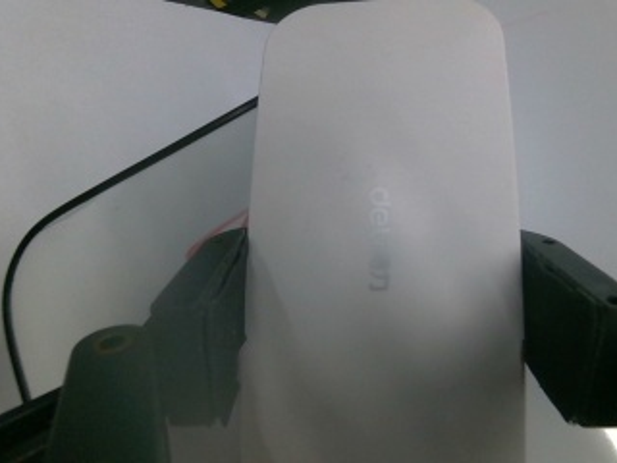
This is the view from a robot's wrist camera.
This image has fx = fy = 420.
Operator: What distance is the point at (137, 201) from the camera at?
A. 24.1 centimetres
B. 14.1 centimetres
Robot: B
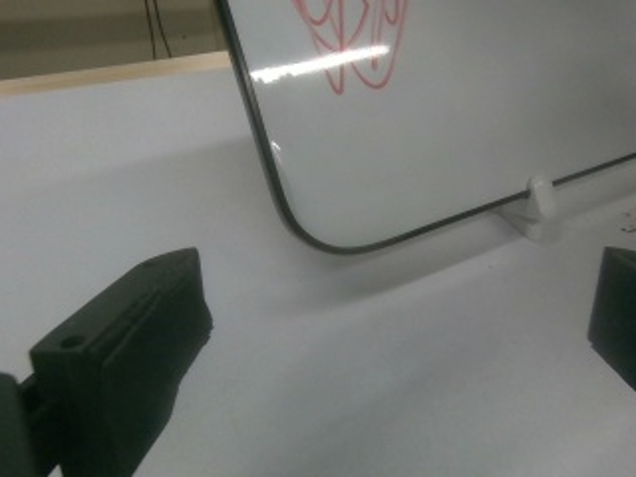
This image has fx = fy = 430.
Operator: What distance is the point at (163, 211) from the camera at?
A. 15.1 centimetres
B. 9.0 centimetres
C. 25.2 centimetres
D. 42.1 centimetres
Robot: C
